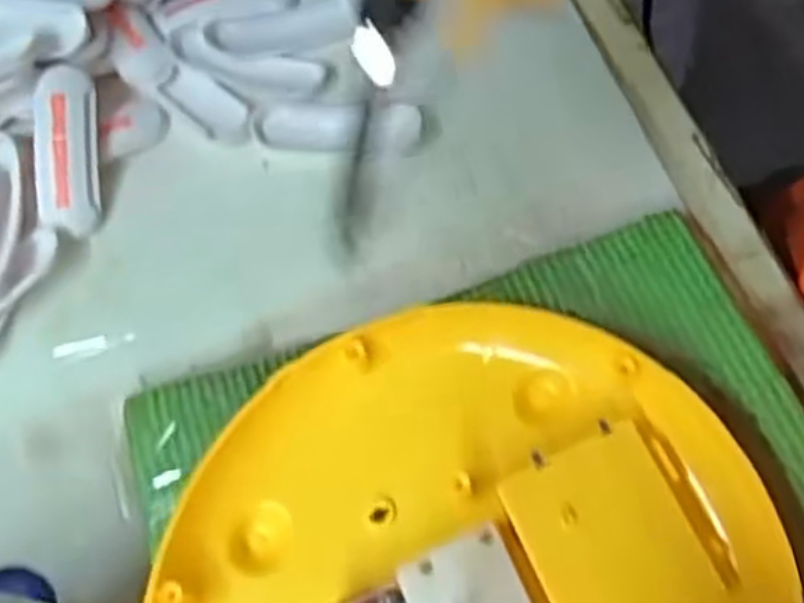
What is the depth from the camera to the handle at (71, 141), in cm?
38.2
